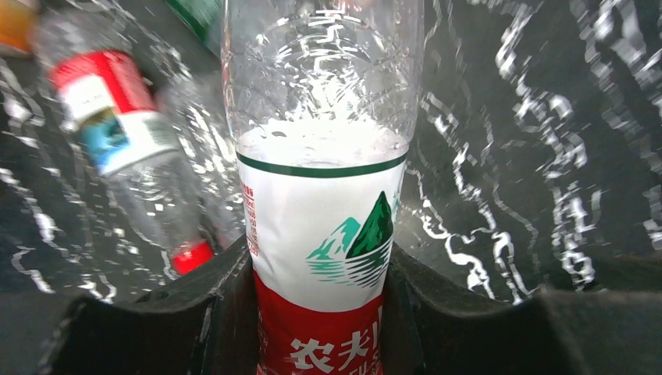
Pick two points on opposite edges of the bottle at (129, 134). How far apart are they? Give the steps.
Actual size ≈ 6.5 cm
Edges: (89, 156), (164, 117)
Apparent size = √((164 - 89)² + (156 - 117)²) = 85 px
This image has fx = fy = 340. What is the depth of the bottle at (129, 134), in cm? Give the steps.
Depth = focal length · actual size / apparent size = 340 · 6.5 / 85 = 26.0 cm
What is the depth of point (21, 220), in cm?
31.7
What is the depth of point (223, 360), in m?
0.082
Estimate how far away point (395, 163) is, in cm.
9.5
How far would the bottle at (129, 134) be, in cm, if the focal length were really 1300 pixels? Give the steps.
Depth = focal length · actual size / apparent size = 1300 · 6.5 / 85 = 99.4 cm
